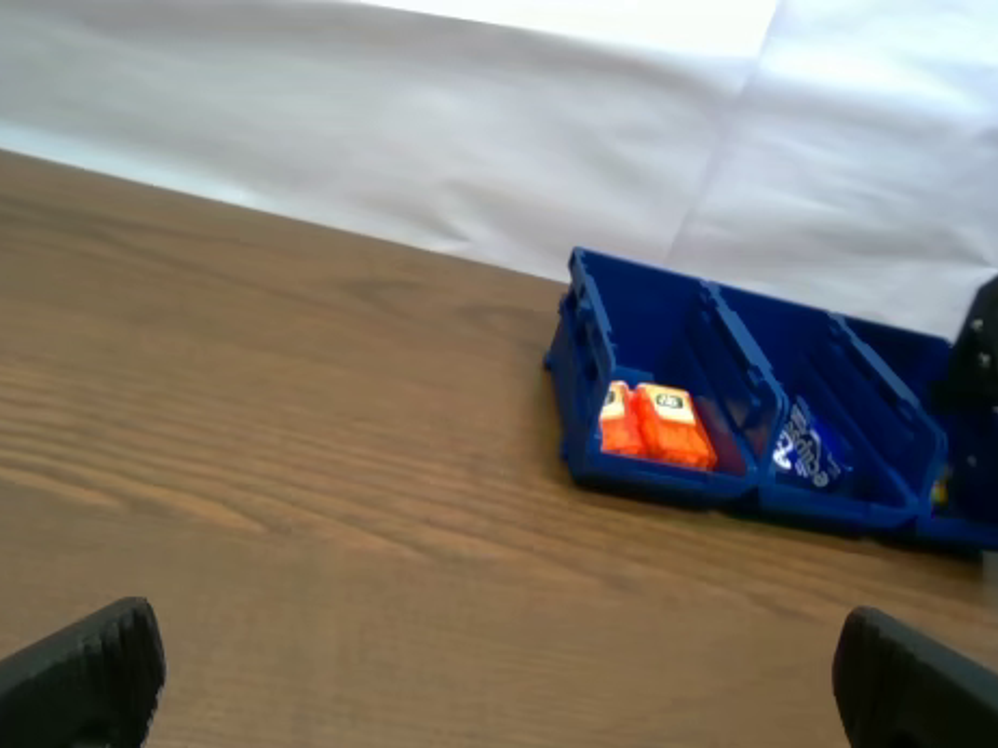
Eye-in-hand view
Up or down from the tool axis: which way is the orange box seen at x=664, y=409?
Down
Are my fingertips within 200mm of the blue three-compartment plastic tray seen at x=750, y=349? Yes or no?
No
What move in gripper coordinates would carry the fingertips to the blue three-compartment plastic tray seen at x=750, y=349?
135mm right, 86mm down, 314mm forward
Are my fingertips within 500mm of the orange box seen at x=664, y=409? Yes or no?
Yes
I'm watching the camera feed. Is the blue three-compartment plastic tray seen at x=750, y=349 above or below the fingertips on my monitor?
Above
